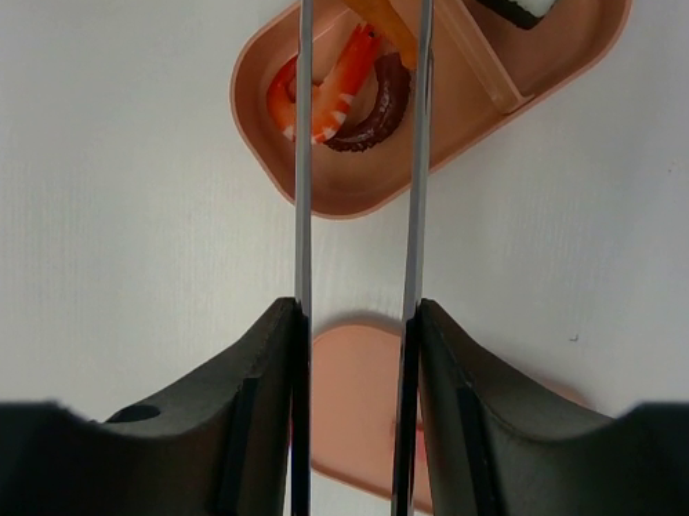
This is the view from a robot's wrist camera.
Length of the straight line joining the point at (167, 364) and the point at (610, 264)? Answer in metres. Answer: 0.270 metres
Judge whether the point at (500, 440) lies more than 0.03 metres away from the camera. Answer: Yes
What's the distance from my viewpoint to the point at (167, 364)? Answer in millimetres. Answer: 344 millimetres
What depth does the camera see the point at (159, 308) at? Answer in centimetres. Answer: 33.6 centimetres
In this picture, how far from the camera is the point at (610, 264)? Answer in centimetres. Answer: 29.2 centimetres
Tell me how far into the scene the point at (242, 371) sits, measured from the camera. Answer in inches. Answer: 3.8 inches
